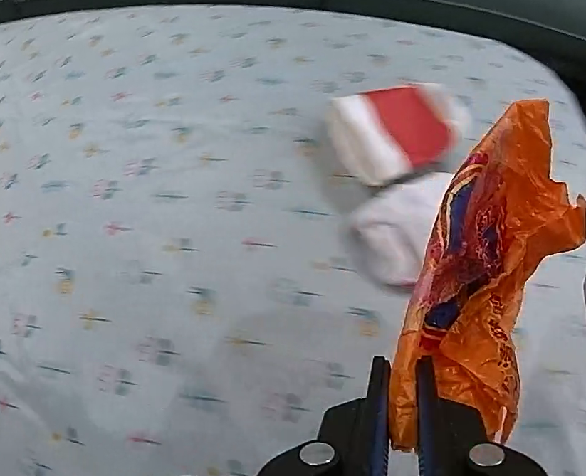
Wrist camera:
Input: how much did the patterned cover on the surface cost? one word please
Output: unknown
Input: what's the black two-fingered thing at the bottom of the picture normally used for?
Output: it's a gripper, used for grabbing and holding objects.
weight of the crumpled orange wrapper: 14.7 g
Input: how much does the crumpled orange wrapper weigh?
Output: the crumpled orange wrapper weighs 14.7 g.
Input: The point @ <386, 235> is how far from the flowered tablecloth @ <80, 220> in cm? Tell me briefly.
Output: roughly 20.6 cm
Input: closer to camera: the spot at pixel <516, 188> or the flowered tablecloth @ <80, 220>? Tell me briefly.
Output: The spot at pixel <516, 188> is closer to the camera.
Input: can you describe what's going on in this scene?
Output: a black gripper is holding a crumpled orange wrapper over a pale surface covered in a small colourful pattern. behind it are two blurry objects, one white with a red band and one plain whitish. there's a dark area past the far edge of the surface.
